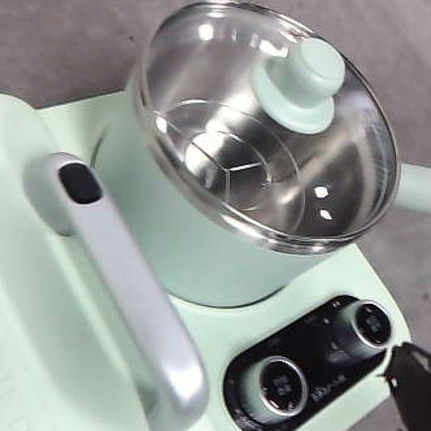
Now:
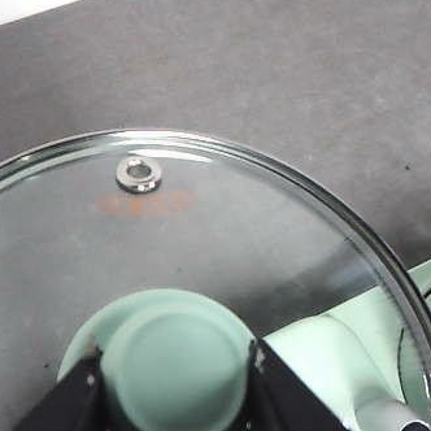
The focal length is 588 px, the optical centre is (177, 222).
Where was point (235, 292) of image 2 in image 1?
out of view
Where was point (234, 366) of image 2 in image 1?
moved
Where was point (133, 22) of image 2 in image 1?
out of view
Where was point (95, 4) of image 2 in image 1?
out of view
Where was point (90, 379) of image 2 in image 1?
on the gripper
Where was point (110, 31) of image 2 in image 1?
out of view
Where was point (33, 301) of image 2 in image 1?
out of view
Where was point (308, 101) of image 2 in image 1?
out of view
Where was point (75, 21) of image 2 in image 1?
out of view
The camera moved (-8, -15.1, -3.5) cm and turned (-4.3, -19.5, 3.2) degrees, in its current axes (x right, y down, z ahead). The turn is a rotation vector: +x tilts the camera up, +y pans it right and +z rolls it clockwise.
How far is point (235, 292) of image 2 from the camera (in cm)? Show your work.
Same point in image 1: out of view, so can't triangulate
Depth ≈ 44.5 cm
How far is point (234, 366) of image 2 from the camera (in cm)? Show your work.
Same point in image 1: it moved, so can't triangulate
Depth ≈ 10.7 cm
